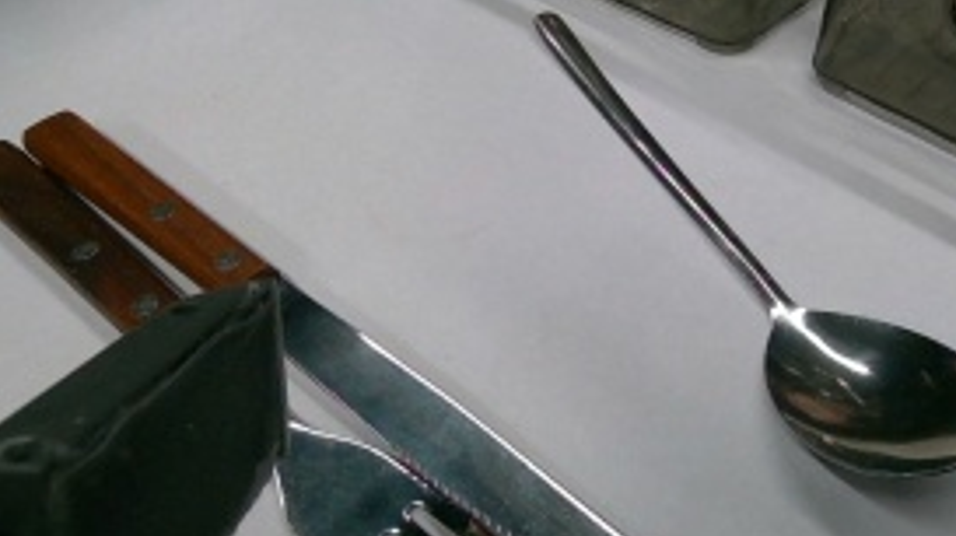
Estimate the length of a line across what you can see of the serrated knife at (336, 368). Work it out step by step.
True span ≈ 1.3 cm
Edge pixels: (323, 386), (362, 336)
Apparent span = √((362 - 323)² + (386 - 336)²) = 63 px
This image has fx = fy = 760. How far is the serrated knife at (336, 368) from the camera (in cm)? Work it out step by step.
Distance = focal length × true span / apparent span = 760 × 1.3 / 63 = 15.7 cm
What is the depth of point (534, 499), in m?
0.140
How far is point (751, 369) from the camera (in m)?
0.158
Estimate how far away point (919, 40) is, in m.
0.189
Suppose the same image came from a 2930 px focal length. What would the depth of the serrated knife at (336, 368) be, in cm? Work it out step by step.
Distance = focal length × true span / apparent span = 2930 × 1.3 / 63 = 60.5 cm
